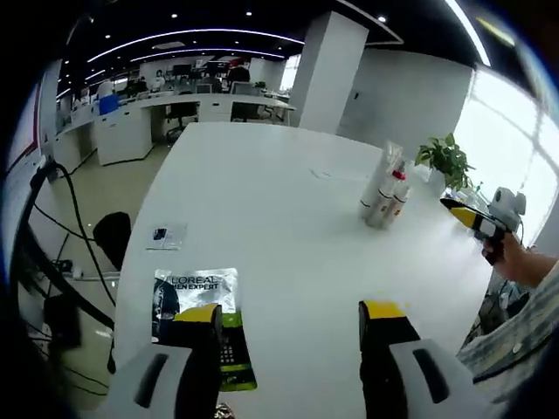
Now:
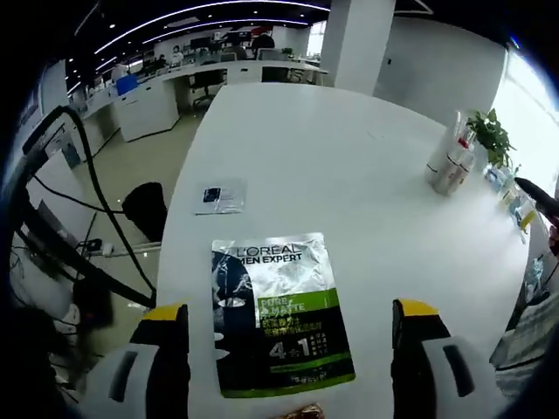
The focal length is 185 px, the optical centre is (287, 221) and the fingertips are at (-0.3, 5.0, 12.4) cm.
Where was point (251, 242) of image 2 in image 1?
[183, 272]
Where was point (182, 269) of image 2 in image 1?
[134, 290]
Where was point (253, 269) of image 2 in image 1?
[182, 293]
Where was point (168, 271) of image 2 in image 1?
[122, 293]
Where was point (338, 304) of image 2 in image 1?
[241, 324]
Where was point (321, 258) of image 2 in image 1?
[233, 288]
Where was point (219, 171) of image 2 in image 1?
[171, 212]
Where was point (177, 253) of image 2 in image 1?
[130, 278]
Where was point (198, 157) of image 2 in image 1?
[155, 199]
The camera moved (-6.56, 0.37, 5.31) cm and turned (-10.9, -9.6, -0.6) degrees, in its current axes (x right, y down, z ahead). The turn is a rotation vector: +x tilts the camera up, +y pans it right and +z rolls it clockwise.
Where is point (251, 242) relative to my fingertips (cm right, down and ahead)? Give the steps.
Match in image 1: (183, 272)
Lens distortion: too large to triangulate
Depth by eye ≈ 19.0 cm
Right of the camera ≈ -3.9 cm
Down from the camera ≈ 2.2 cm
Offset = (right, down, depth) - fingertips = (-3.9, 2.2, 19.0) - (-0.3, 5.0, 12.4) = (-3.6, -2.8, 6.6) cm
If I closed now, would that point be between the fingertips? no
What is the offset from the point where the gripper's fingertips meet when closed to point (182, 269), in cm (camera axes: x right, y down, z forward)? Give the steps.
Match in image 1: (134, 290)
Lens distortion: too large to triangulate
Depth by eye ≈ 16.2 cm
Right of the camera ≈ -10.7 cm
Down from the camera ≈ 4.9 cm
Offset = (right, down, depth) - fingertips = (-10.7, 4.9, 16.2) - (-0.3, 5.0, 12.4) = (-10.4, -0.1, 3.8) cm
If I closed now, would that point be between the fingertips? no
